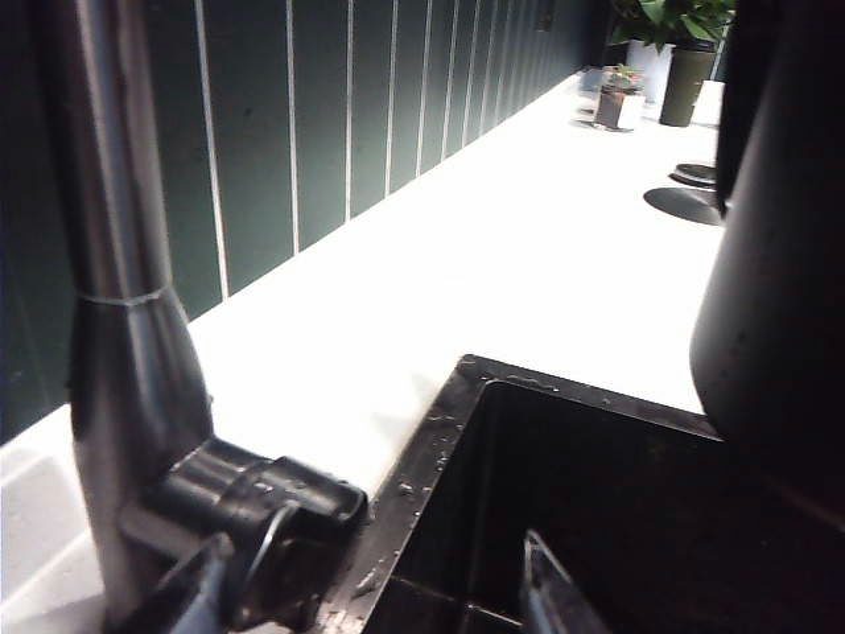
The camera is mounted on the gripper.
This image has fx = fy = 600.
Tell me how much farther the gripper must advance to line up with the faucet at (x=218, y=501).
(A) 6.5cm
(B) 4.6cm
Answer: A
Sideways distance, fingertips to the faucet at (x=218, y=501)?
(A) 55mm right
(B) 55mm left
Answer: B
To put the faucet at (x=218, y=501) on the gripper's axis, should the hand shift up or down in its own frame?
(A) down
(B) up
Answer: A
